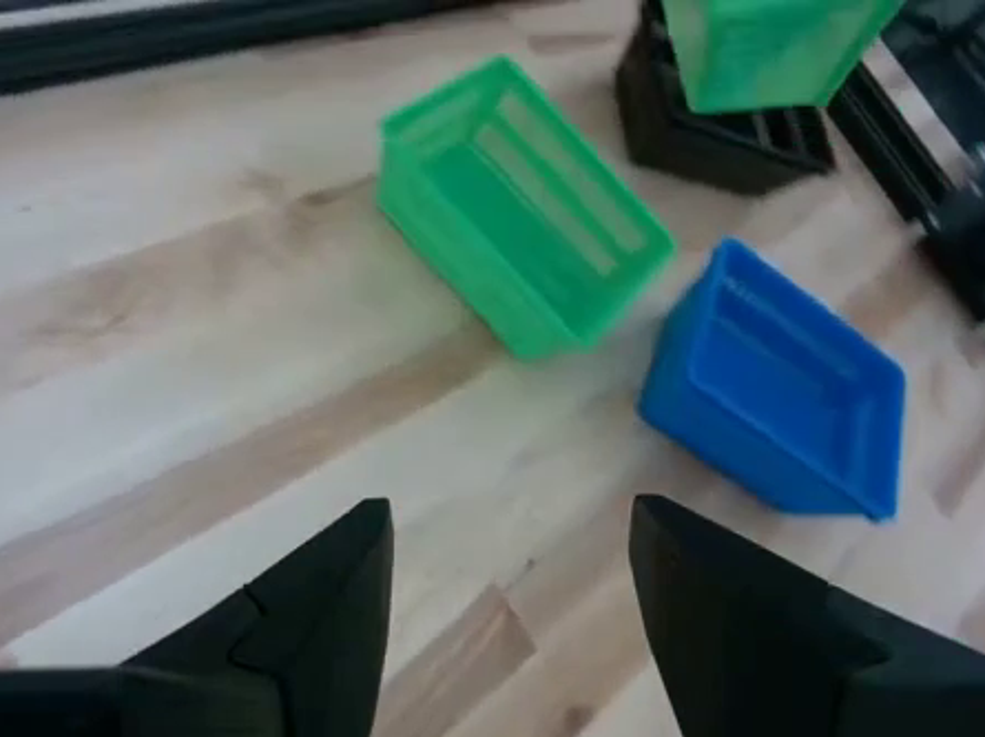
The gripper is, relative to the blue basket near [775, 390] in this image, on the left.
The blue basket near [775, 390] lies, in relation to the green basket near [505, 200], on the right side of it in the image.
The vertical direction in the image that takes the gripper toward the green basket near [505, 200] is up.
Sliding the green basket near [505, 200] over to the blue basket near [775, 390] would move it in the image in this vertical direction: down.
